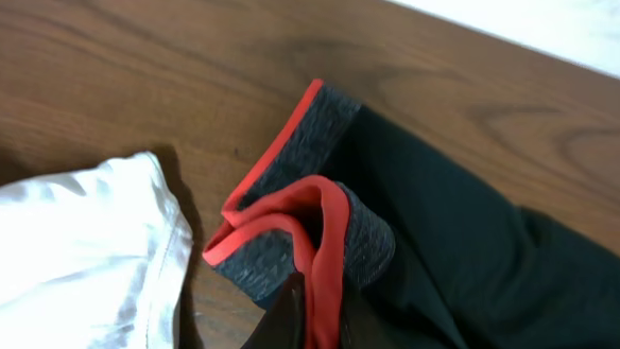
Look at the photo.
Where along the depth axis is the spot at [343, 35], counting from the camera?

I'd say 13.0 in.

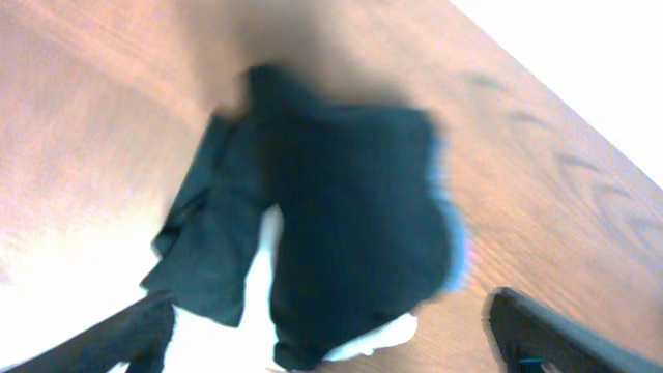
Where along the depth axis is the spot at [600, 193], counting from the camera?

I'd say 21.5 in.

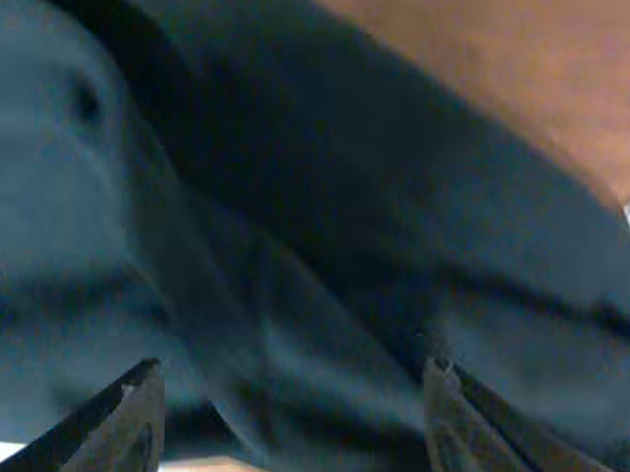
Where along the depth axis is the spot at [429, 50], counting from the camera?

I'd say 5.1 in.

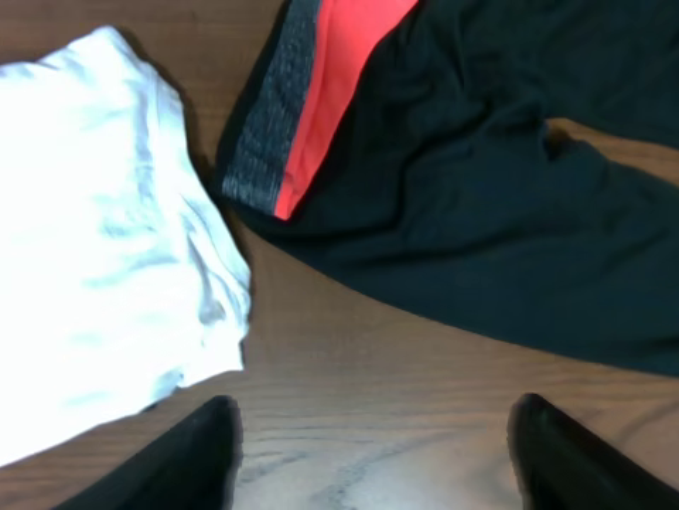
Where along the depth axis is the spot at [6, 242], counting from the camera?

I'd say 10.1 in.

